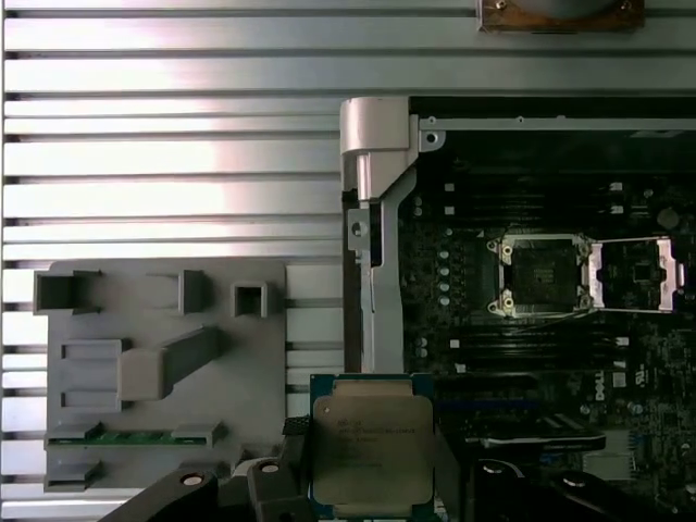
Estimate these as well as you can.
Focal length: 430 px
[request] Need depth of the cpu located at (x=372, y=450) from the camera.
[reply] 15.1cm.
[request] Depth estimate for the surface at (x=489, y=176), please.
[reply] 38.7cm.
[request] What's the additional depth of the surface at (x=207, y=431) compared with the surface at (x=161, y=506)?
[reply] 28.3cm.
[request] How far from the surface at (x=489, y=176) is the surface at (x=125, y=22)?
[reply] 37.6cm.
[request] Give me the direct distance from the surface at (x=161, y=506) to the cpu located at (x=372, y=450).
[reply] 7.8cm.
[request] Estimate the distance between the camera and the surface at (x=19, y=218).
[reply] 40.5cm.
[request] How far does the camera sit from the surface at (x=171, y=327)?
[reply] 39.5cm.
